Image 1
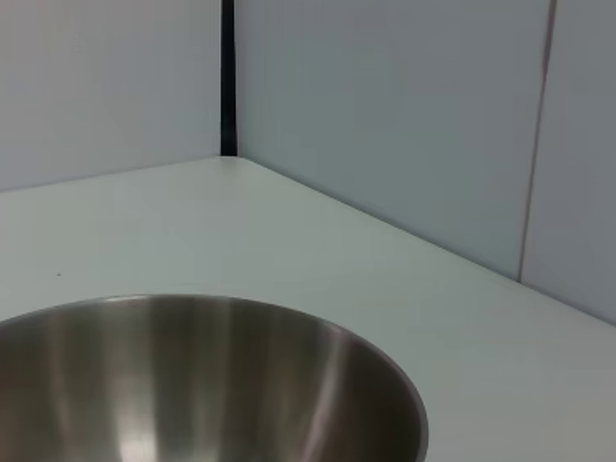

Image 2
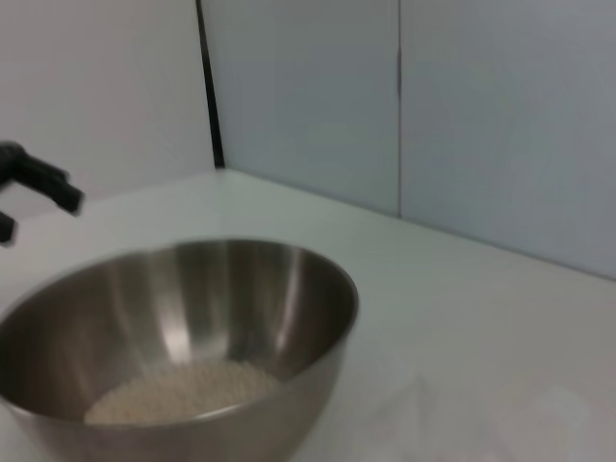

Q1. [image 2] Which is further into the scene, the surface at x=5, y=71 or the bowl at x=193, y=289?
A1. the surface at x=5, y=71

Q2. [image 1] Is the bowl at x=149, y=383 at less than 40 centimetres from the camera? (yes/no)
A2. no

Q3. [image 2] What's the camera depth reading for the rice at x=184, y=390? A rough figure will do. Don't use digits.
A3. forty-two centimetres

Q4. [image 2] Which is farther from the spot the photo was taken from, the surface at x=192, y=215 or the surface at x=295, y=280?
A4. the surface at x=192, y=215

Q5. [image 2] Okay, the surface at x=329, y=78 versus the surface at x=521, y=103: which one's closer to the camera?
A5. the surface at x=521, y=103

